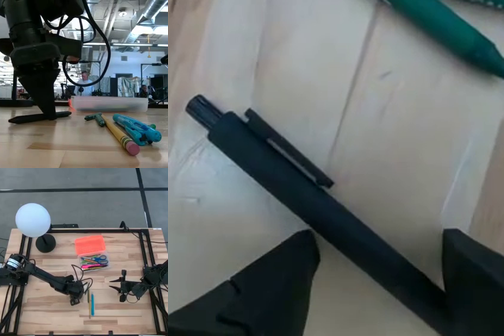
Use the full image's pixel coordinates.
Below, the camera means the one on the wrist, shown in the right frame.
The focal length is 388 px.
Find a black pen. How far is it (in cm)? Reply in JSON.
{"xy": [304, 193], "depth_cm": 8.8}
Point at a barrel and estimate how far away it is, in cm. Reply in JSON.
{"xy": [417, 288], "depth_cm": 9.2}
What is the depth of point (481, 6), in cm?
8.4
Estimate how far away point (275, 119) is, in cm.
8.7
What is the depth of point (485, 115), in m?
0.086
